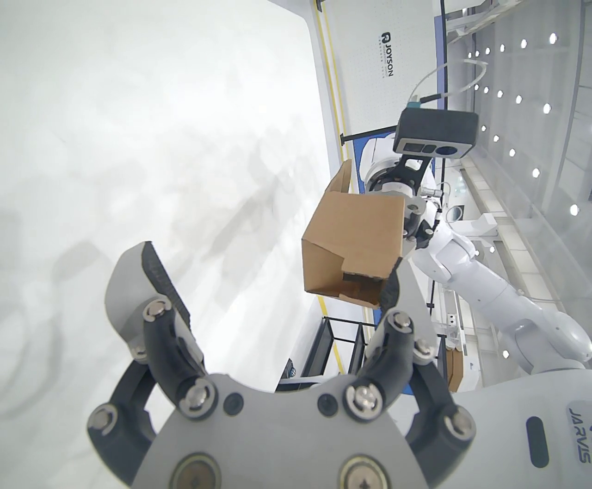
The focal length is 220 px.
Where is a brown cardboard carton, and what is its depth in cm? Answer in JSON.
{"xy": [352, 240], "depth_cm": 18.2}
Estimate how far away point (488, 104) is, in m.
4.853
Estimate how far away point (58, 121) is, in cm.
13.1
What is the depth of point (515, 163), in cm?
453.5
